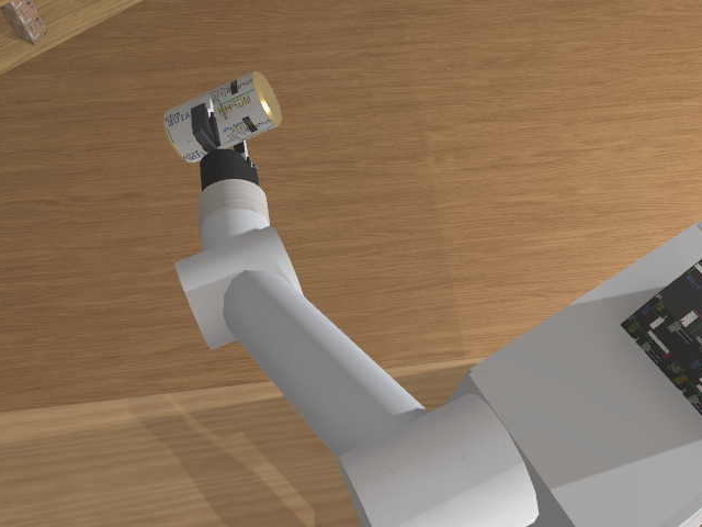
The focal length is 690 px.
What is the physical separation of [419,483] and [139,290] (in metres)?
1.669

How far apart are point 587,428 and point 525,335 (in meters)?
0.091

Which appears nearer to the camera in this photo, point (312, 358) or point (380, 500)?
point (380, 500)

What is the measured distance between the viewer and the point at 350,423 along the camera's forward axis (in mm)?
466

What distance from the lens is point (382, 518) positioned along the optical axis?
1.293 ft

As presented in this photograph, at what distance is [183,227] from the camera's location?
6.647 feet

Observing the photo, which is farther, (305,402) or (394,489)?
(305,402)

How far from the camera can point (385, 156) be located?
213.8 cm

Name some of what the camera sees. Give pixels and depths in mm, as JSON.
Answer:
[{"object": "can", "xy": [233, 112], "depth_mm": 768}]

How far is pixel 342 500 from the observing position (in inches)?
37.01

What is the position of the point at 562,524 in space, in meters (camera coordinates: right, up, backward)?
(0.173, -0.213, -0.557)

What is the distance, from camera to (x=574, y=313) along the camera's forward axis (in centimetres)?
60.2

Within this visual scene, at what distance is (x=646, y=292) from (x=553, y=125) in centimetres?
170.0

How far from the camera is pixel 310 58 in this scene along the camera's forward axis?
2.282m

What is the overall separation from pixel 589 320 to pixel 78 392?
5.134 ft

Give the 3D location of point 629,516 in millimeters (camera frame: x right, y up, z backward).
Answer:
(219, -199, -535)

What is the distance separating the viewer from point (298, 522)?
92.8 centimetres
